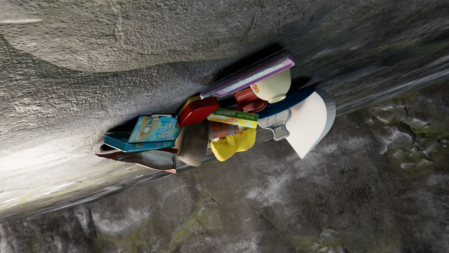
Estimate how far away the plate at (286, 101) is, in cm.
110.1
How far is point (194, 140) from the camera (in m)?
1.039
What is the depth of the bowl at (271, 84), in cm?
86.8
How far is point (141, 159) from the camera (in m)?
0.995
